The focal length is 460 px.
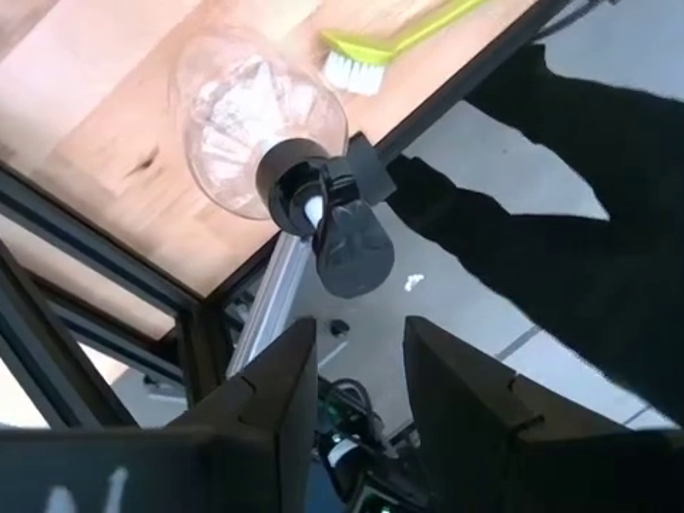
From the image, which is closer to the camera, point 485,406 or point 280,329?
point 485,406

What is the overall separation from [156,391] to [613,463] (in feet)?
1.283

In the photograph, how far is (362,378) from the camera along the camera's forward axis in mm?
1813

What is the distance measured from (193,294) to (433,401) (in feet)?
0.992

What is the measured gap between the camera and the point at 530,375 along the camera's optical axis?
222.8 cm

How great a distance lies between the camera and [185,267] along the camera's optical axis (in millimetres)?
346

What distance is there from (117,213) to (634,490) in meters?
0.321

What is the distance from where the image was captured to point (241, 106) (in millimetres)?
180

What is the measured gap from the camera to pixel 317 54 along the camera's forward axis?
302 mm

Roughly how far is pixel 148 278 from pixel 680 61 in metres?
1.852

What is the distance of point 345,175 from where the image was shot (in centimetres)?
15.0

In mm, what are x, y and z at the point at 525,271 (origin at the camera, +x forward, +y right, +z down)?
(805, 313, 26)

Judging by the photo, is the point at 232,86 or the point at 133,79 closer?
the point at 232,86

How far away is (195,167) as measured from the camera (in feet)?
0.632

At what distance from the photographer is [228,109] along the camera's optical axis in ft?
0.594

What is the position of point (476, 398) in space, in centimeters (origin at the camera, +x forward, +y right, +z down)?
(6.8, 2.0, 2.1)
